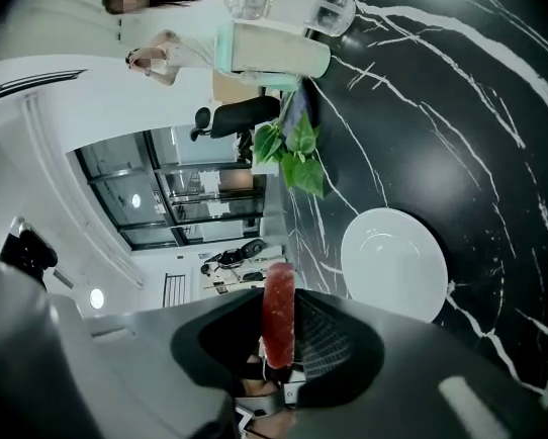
Question: What is the depth value of the spot at pixel [190, 147] in feet?
Answer: 9.0

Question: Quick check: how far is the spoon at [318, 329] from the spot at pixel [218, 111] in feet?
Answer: No spoon in view.

Question: What's the distance to the plate from the camera position in feet?
Answer: 0.5

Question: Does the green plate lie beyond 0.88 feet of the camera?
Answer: Not in frame.

